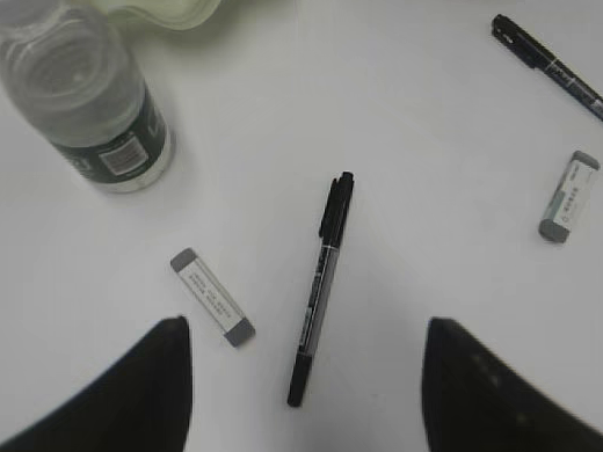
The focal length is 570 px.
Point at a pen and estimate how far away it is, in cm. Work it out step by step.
Position in the image: (341, 192)
Endpoints: (294, 405), (344, 173)
Size in pixels = sqrt((344 - 294)^2 + (405 - 173)^2) = 237 px
True size ≈ 13.9 cm
Depth = focal length * true size / size in pixels = 570 * 13.9 / 237 = 33.4 cm
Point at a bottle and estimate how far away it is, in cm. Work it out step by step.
Position in the image: (70, 75)
Endpoints: (9, 97), (117, 33)
Size in pixels = sqrt((117 - 9)^2 + (97 - 33)^2) = 126 px
True size ≈ 5.5 cm
Depth = focal length * true size / size in pixels = 570 * 5.5 / 126 = 24.9 cm
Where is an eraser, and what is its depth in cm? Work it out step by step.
Position in the image: (189, 267)
Endpoints: (180, 254), (246, 340)
Size in pixels = sqrt((246 - 180)^2 + (340 - 254)^2) = 108 px
True size ≈ 6.5 cm
Depth = focal length * true size / size in pixels = 570 * 6.5 / 108 = 34.3 cm
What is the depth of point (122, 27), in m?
0.393
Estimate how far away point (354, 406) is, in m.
0.322
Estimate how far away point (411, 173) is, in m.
0.362
